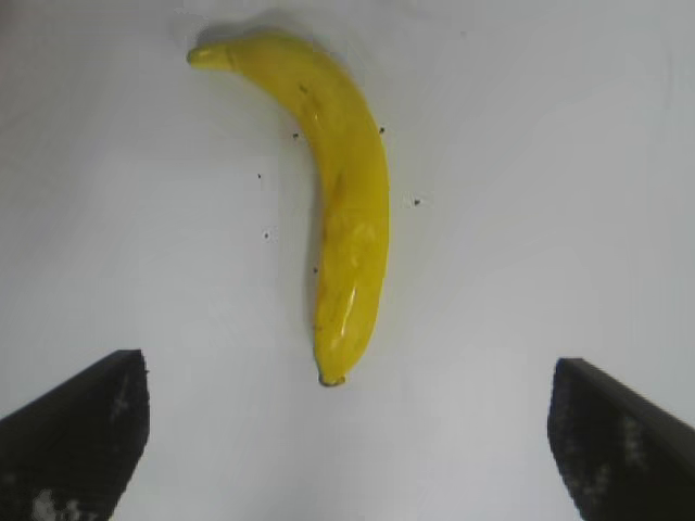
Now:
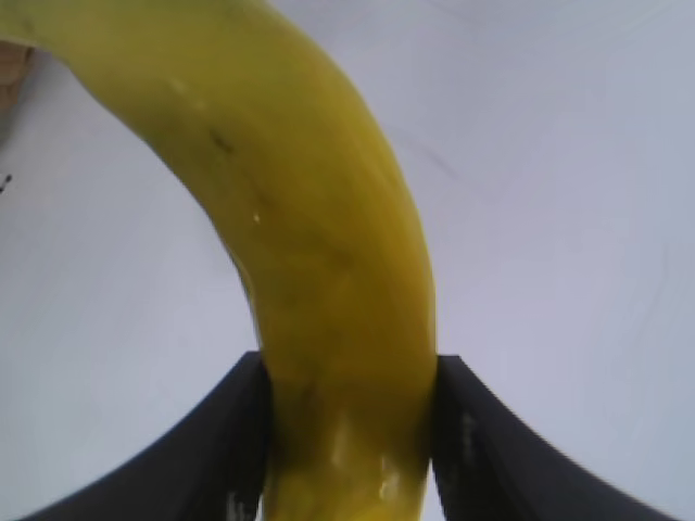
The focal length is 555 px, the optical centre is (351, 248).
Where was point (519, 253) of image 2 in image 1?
[499, 79]
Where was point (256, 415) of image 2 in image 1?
on the gripper
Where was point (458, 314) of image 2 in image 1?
[449, 158]
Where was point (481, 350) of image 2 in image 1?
[482, 191]
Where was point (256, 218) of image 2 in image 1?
moved
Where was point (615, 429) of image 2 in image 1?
[649, 247]
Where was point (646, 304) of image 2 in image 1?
[652, 104]
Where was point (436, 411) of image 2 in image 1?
on the gripper
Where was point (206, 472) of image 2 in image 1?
on the gripper
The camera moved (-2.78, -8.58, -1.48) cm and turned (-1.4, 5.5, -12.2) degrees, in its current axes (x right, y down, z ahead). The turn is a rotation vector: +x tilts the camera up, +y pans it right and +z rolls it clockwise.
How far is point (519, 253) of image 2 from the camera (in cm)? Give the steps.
In image 1: (499, 79)
Lens distortion: small
Without the rotation = (499, 79) rotated by (1.4, -5.5, 12.2) degrees = (477, 97)
Parallax in y = 97 - 253 = -156 px
Pixels from centre = 97 - 248 = -151 px
Depth = (focal length * move down - pixels from centre * move ahead) / parallax = (555 * (-8.58) - (-151) * (-1.48)) / (-156) = (-4761.9 - 223.48) / (-156) = -4985.38 / (-156) = 32.0 cm
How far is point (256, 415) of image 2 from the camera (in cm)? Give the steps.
In image 1: it moves with the camera, so can't triangulate
Estimated depth ≈ 10.1 cm
